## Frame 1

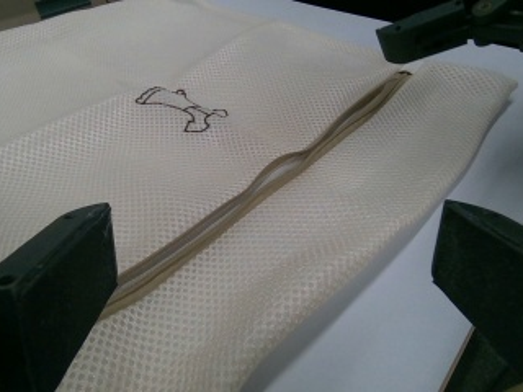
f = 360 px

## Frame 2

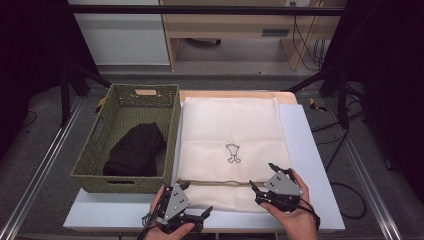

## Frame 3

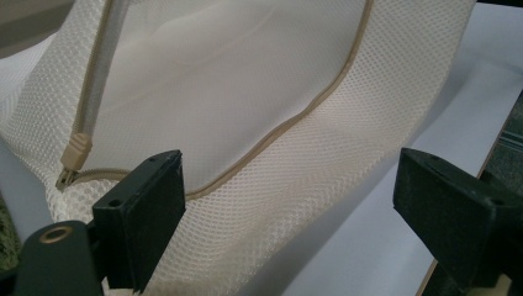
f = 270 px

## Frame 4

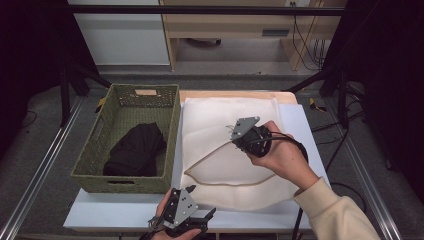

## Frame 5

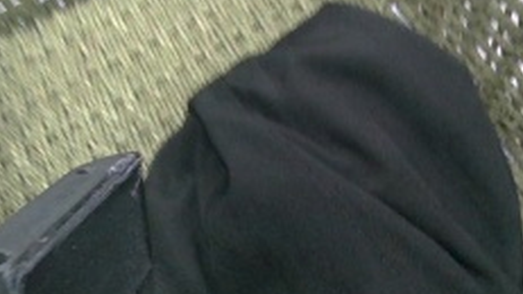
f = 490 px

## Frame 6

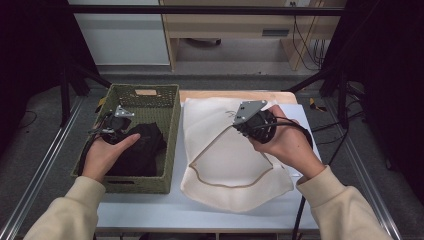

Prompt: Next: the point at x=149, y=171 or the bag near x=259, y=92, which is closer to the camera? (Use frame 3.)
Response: the point at x=149, y=171

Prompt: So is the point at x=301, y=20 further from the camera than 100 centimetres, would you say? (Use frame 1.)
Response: no

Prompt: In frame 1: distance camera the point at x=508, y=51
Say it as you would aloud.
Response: thirty-eight centimetres

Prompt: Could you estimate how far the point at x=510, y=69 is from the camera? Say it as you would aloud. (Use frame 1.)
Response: thirty-six centimetres

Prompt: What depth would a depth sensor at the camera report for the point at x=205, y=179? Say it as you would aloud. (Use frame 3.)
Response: nineteen centimetres

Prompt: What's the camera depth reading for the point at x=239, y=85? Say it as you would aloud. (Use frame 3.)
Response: twenty-seven centimetres

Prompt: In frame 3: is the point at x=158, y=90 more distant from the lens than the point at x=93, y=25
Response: yes

